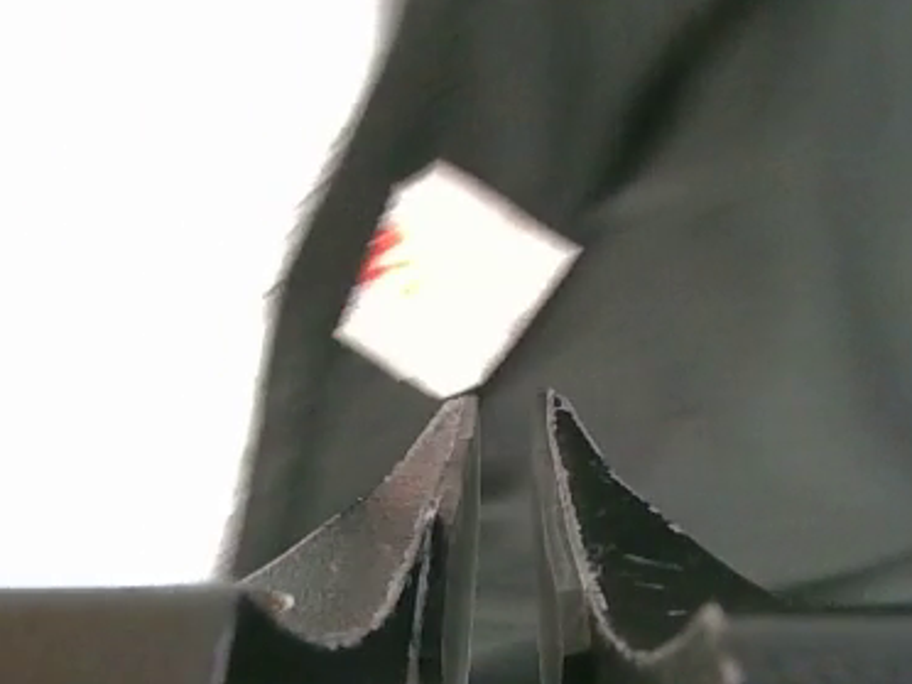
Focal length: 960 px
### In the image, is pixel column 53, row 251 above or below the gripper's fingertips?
above

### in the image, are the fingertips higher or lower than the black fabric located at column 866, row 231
lower

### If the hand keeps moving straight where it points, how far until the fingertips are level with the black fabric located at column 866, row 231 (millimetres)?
46 millimetres

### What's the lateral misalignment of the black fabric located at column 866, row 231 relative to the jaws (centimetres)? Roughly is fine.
right by 7 centimetres

